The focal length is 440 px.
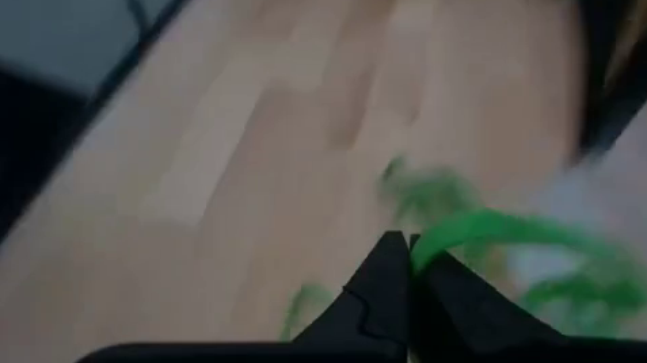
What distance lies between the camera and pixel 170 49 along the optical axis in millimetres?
398

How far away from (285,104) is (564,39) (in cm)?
25.1

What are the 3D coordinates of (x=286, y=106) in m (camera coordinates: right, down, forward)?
(-0.027, -0.058, 0.345)

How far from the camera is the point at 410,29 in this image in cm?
39.2

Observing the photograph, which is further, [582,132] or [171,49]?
[171,49]

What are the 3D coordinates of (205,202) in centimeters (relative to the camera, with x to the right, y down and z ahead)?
(-7.7, 1.4, 29.7)

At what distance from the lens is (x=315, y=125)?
331mm

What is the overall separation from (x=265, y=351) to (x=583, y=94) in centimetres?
17.6

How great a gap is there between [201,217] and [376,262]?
0.223m

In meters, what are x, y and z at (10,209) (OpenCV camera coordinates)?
(-0.204, 0.018, 0.303)

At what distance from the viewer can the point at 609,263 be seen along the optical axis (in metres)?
0.247

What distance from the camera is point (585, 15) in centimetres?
15.4

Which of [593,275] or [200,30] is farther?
[200,30]

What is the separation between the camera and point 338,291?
25.3 cm

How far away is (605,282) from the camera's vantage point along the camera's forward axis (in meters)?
0.240

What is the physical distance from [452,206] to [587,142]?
114 millimetres

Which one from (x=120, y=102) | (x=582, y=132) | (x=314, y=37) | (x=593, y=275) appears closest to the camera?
(x=582, y=132)

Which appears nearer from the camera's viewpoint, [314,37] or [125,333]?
[125,333]

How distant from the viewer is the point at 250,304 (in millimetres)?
253

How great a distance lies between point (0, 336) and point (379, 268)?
26.4 cm

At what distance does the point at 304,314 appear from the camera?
0.809 ft

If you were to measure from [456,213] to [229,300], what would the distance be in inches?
5.81

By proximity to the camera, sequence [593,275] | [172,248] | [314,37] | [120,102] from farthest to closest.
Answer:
[314,37] > [120,102] > [172,248] > [593,275]
